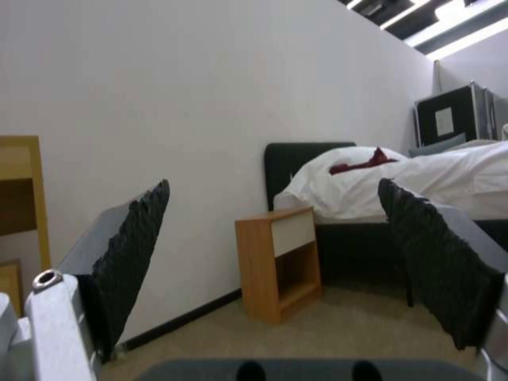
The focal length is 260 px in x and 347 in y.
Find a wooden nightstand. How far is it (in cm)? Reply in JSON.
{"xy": [275, 241], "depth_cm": 133.3}
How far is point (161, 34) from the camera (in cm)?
155.4
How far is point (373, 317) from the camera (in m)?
1.257
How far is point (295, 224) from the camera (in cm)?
144.0
